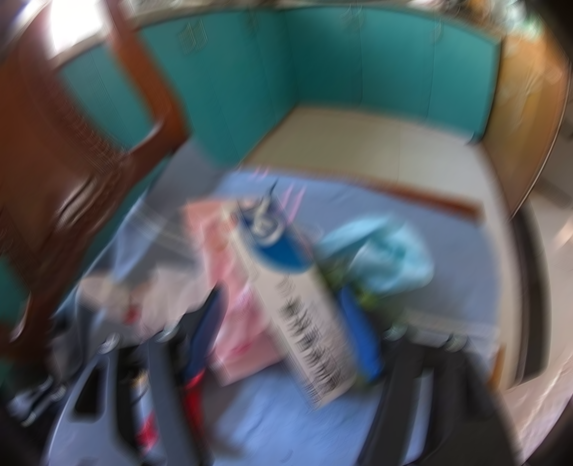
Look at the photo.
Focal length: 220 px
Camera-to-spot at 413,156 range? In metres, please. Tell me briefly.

Around 0.897m.

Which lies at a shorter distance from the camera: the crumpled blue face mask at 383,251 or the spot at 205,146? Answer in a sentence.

It looks like the crumpled blue face mask at 383,251 is nearer.

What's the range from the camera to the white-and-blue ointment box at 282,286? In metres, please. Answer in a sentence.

I'd say 0.120m.

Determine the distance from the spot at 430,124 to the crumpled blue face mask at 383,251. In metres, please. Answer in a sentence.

They're about 1.393m apart.

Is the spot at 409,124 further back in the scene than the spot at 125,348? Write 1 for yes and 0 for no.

1

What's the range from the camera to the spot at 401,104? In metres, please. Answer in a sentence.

It's roughly 0.998m from the lens.

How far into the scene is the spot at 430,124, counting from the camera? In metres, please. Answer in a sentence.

It's roughly 1.001m from the lens.

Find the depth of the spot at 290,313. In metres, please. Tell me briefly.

Roughly 0.114m.

